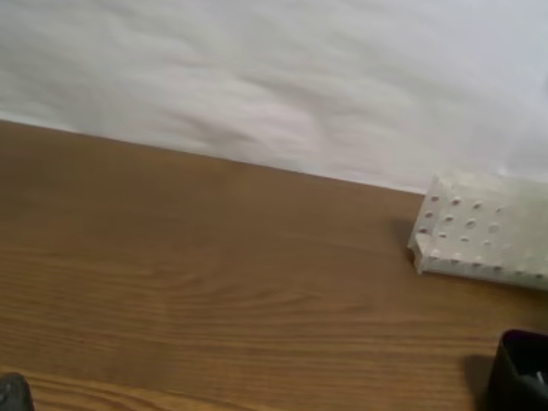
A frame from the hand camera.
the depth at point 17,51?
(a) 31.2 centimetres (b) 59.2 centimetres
b
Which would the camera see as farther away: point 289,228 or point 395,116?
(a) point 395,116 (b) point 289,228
a
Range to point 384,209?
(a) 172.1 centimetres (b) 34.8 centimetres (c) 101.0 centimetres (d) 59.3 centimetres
d
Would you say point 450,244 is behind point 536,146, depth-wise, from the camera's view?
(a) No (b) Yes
a
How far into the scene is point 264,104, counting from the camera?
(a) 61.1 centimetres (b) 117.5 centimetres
a
